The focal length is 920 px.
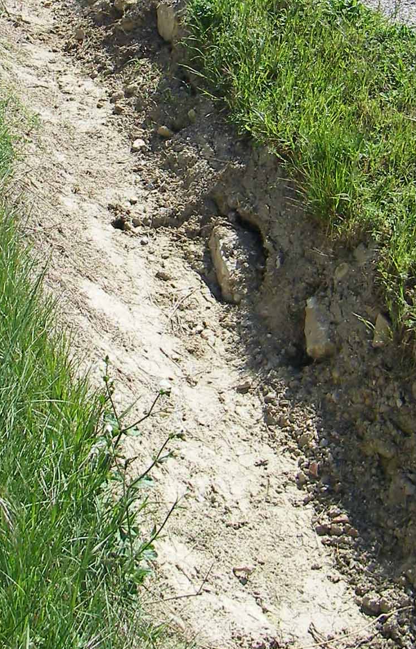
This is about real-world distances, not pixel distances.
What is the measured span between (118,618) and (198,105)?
3.29m

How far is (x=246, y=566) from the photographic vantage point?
3499 mm

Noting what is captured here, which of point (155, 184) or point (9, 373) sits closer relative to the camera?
point (9, 373)

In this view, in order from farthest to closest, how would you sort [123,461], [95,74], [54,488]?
[95,74]
[123,461]
[54,488]

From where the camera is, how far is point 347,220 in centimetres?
400

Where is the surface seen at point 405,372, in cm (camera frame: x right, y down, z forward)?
(78, 19, 365)

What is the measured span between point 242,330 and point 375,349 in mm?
775

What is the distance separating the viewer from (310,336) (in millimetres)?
4070

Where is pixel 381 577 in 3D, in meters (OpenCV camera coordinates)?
(0.65, 0.95, 3.44)

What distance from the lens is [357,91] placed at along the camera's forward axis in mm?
4534

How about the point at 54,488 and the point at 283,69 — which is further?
the point at 283,69

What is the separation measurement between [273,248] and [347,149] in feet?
1.90

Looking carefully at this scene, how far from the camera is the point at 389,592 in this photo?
11.1ft

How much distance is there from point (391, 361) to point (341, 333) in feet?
0.99

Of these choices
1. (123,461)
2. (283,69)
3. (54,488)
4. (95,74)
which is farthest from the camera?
(95,74)

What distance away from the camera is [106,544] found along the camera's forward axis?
9.32 ft

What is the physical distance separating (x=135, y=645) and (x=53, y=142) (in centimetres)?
333

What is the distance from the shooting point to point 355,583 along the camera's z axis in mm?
3466

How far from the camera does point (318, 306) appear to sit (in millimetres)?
4070

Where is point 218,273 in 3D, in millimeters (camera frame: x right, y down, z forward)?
(54, -253, 4574)

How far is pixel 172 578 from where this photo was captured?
3.32 m

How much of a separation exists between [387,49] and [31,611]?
11.8 ft

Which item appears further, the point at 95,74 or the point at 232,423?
the point at 95,74
